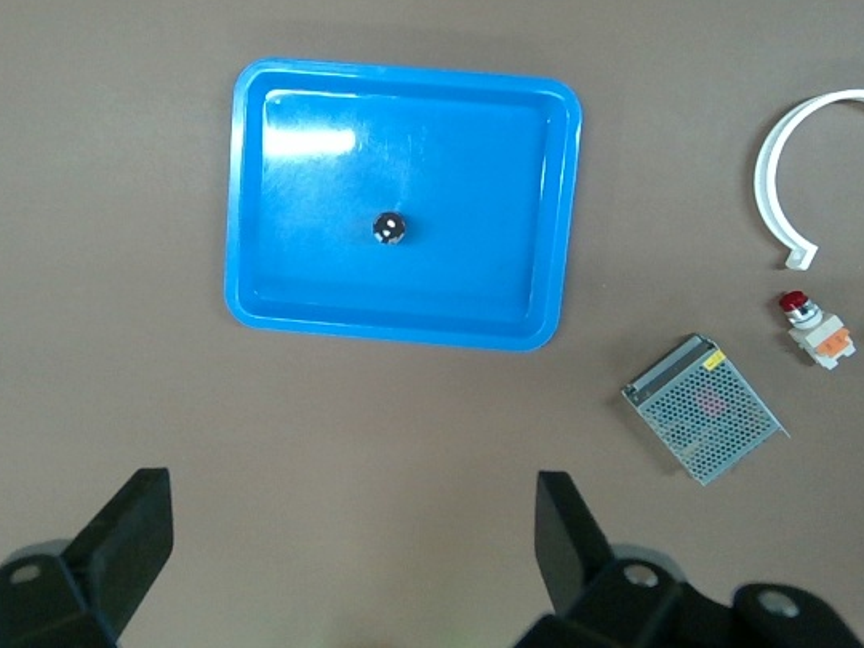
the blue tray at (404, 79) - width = 33.5 centimeters
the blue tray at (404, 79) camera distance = 58.7 centimeters
